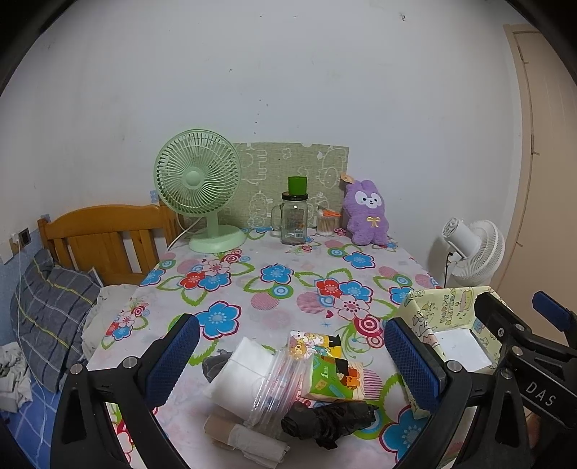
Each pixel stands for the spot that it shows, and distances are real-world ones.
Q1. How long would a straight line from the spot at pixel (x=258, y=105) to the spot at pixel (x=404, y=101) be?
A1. 51 cm

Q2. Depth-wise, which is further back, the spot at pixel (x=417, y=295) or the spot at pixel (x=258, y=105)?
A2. the spot at pixel (x=258, y=105)

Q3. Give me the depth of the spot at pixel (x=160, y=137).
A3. 58 cm

